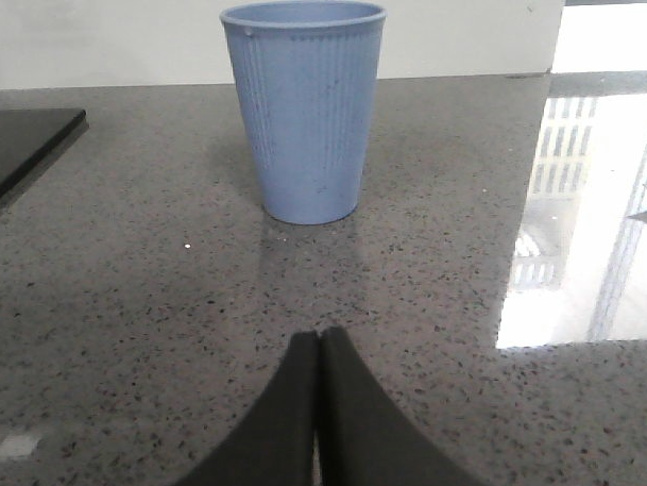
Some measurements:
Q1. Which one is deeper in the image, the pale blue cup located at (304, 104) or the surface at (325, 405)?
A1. pale blue cup located at (304, 104)

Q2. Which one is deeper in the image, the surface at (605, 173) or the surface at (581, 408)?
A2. surface at (605, 173)

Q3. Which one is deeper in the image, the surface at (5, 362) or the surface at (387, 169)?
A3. surface at (387, 169)

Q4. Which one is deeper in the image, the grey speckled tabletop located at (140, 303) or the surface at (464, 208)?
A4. surface at (464, 208)

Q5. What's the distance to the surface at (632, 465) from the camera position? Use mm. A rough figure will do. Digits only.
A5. 166

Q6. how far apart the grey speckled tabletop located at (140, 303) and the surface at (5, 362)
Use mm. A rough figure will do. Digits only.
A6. 54

